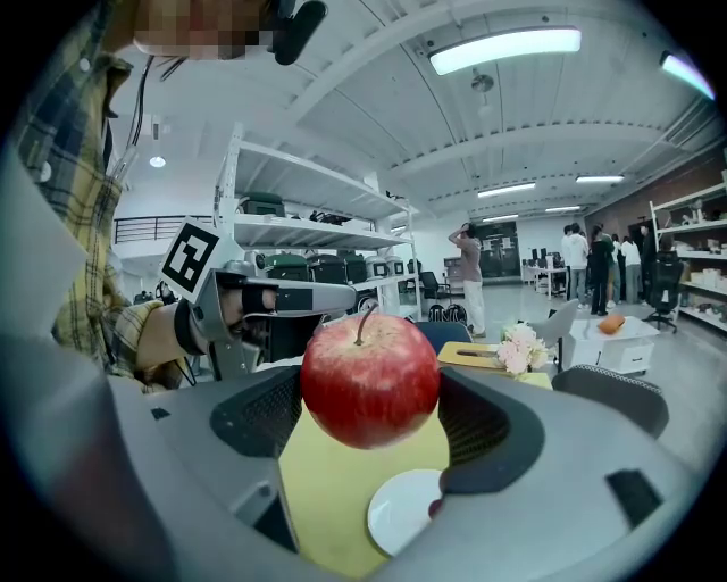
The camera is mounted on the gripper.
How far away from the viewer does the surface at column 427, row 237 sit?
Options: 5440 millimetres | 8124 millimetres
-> 5440 millimetres
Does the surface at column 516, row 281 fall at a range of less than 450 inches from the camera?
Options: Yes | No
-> Yes
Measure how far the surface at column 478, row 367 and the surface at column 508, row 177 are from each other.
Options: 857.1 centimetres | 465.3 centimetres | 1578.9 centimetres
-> 465.3 centimetres
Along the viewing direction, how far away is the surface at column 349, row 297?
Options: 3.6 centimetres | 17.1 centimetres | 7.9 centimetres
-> 17.1 centimetres
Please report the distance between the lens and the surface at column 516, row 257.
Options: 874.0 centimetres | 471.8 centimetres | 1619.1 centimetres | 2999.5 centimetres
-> 471.8 centimetres
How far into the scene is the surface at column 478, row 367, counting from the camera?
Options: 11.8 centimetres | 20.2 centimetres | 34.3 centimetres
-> 34.3 centimetres
